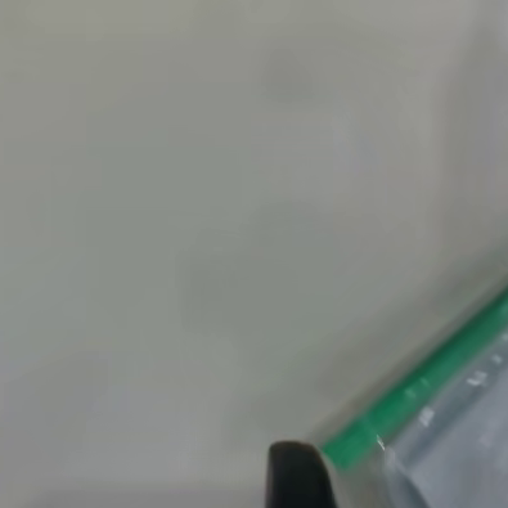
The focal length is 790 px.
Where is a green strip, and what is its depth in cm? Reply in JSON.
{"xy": [390, 412], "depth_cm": 29.5}
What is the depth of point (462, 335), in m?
0.30
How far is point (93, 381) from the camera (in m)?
0.30
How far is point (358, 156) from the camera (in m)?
0.33
